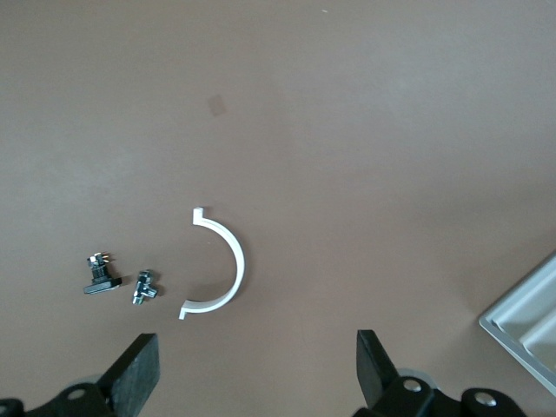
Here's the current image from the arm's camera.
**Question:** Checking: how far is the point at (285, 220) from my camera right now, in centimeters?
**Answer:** 55.9

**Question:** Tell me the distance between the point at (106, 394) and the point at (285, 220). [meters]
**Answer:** 0.455

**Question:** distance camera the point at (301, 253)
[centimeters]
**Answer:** 56.6

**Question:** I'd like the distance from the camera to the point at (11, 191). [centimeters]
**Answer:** 57.4

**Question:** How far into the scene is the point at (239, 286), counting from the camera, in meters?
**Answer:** 0.581

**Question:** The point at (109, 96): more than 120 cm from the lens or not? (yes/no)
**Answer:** no

